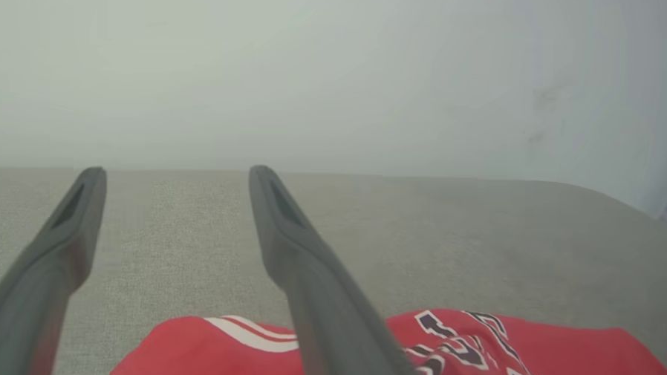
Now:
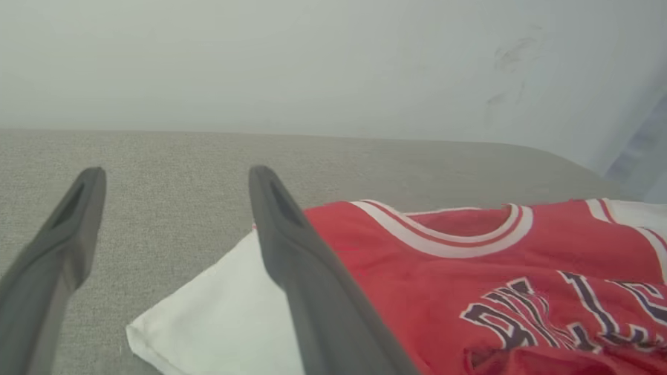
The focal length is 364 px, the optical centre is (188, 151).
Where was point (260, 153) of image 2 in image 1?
[300, 192]
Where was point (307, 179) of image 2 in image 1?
[344, 216]
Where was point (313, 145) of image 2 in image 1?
[349, 185]
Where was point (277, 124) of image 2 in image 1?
[315, 163]
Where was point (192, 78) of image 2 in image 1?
[236, 122]
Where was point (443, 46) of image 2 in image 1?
[475, 89]
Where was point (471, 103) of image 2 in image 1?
[507, 142]
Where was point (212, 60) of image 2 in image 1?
[255, 106]
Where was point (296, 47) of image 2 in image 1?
[332, 94]
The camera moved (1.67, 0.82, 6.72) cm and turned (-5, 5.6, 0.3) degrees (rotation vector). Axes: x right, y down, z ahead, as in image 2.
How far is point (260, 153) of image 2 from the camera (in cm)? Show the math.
Match in image 1: (300, 192)
Lens distortion: small
Without the rotation = (300, 192) rotated by (5, -5.6, -0.3) degrees = (262, 159)
Disparity in y = 159 - 153 = 6 px, too small to triangulate
Depth ≈ 41.9 cm
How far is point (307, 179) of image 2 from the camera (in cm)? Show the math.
Match in image 1: (344, 216)
Lens distortion: small
Without the rotation = (344, 216) rotated by (5, -5.6, -0.3) degrees = (302, 181)
Disparity in x = 302 - 307 = -5 px, too small to triangulate
Depth ≈ 37.5 cm
